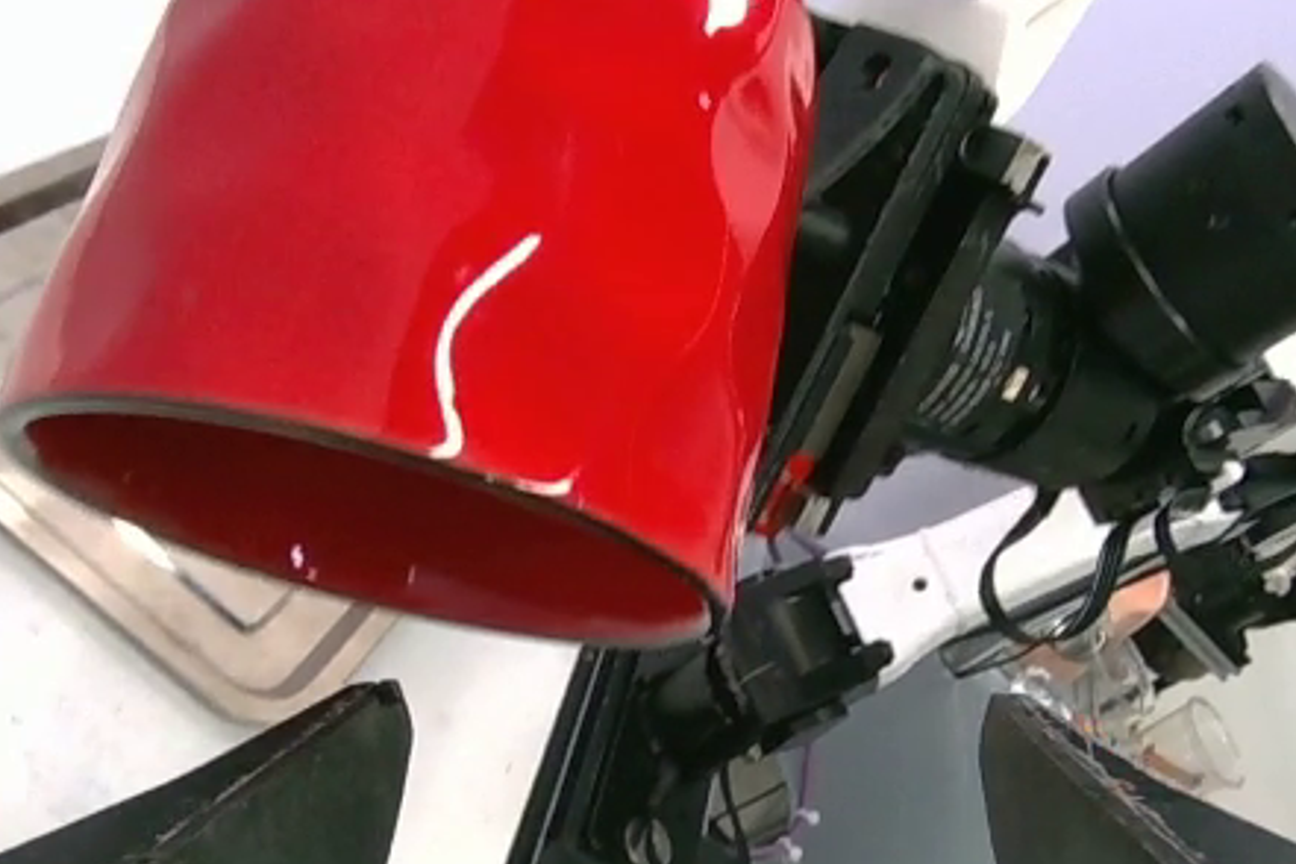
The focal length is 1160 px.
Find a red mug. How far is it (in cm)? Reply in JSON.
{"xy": [409, 324], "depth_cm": 10.8}
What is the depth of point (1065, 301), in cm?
27.6
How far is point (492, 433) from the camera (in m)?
0.11
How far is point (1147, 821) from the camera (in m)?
0.10
